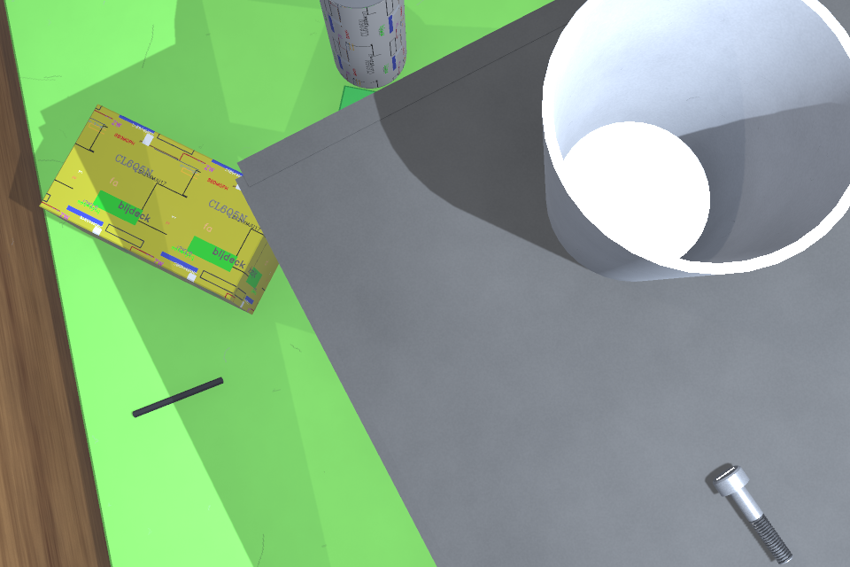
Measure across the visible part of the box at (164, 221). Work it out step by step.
Physical size ≈ 7.6 cm
Edges: (145, 261), (199, 152)
Size in the image = √((199 − 145)² + (261 − 152)²) = 122 px
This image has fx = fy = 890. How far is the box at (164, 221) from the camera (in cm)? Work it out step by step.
Depth = focal length × physical size ÷ size in the image = 890 × 7.6 ÷ 122 = 55.4 cm
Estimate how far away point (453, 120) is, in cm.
34.2
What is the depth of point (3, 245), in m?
0.61
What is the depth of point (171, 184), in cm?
56.3
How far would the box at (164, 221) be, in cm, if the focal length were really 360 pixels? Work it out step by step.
Depth = focal length × physical size ÷ size in the image = 360 × 7.6 ÷ 122 = 22.4 cm
